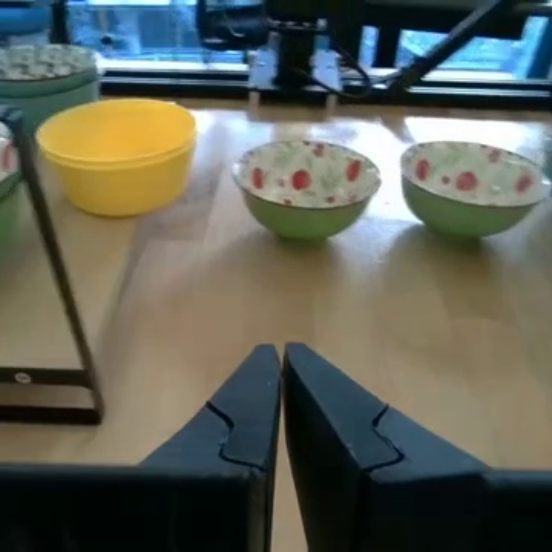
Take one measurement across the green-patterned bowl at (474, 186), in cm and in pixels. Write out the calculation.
True span ≈ 11.3 cm
Edges: (404, 190), (546, 190)
Apparent span = 546 − 404 = 142 px
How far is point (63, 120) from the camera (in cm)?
38.7
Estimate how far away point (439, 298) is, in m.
0.36
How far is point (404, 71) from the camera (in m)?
0.67
